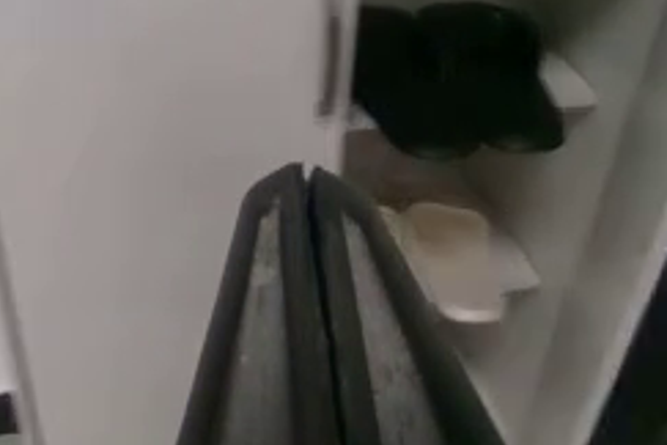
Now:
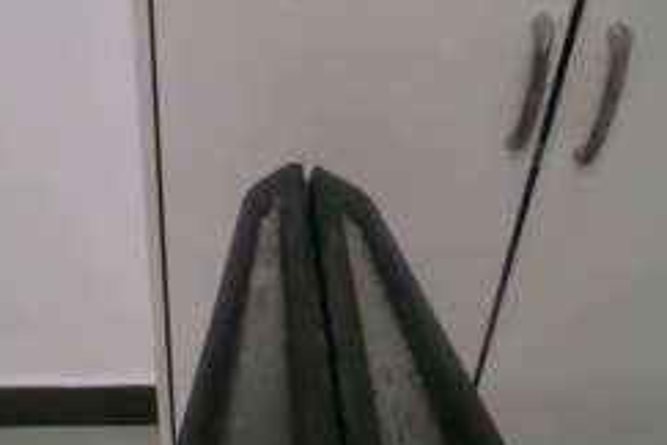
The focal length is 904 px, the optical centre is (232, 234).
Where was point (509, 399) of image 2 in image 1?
hidden
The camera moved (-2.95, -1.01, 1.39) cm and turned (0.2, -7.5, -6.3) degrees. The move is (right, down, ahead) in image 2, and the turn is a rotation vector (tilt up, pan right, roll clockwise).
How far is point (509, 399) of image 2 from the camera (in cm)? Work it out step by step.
Same point in image 1: hidden, so can't triangulate
Depth ≈ 67.2 cm
